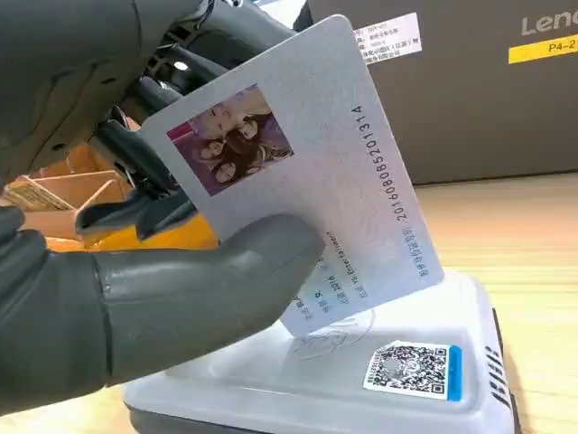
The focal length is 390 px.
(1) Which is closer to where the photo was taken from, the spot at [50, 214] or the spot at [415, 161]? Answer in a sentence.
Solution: The spot at [50, 214] sits closer.
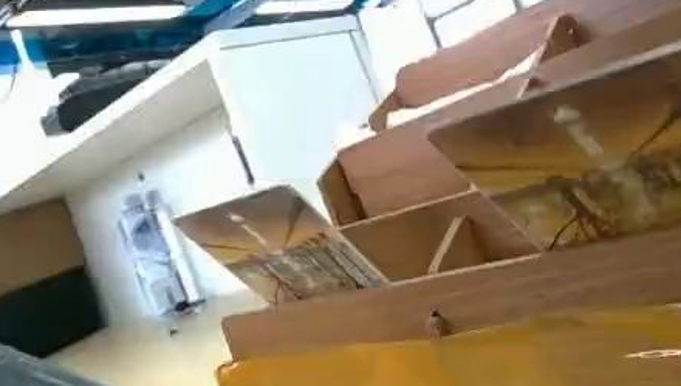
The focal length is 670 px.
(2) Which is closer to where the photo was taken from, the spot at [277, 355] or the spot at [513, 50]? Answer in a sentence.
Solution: The spot at [277, 355] sits closer.
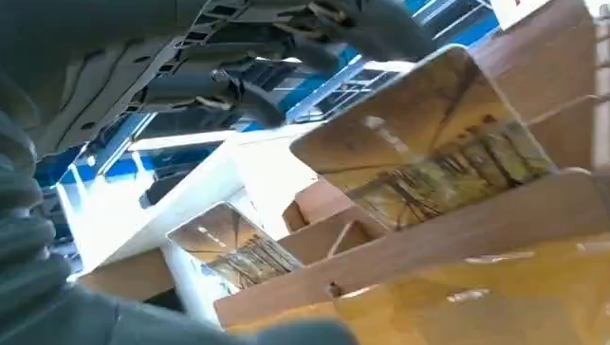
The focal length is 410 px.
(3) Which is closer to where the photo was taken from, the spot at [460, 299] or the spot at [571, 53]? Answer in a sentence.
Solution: The spot at [460, 299] sits closer.
